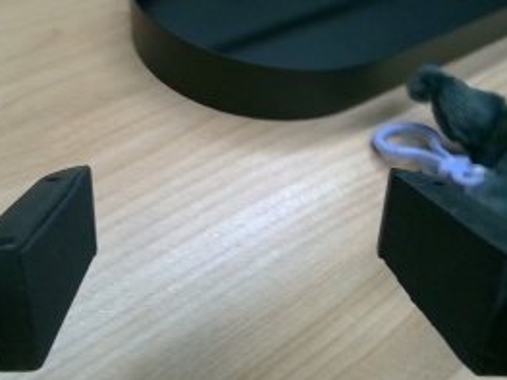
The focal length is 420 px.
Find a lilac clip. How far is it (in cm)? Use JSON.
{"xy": [446, 164], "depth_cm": 16.3}
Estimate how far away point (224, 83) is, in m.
0.189
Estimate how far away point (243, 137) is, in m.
0.191
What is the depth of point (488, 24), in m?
0.230
